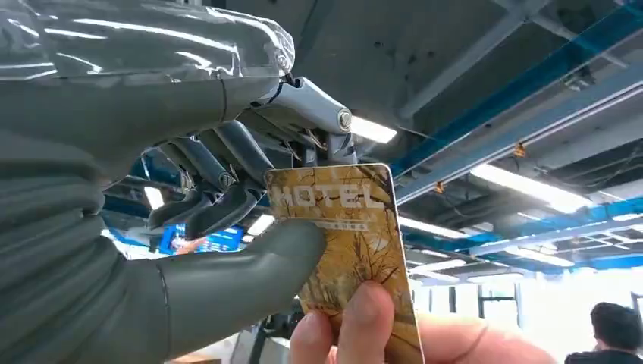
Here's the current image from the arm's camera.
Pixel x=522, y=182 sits 2958 mm from the camera.
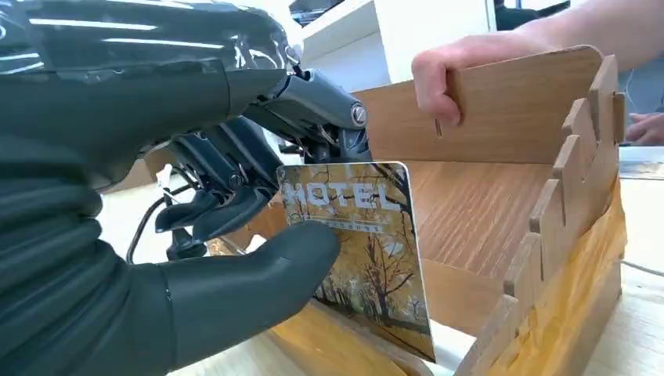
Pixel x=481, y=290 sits 152 mm from the camera.
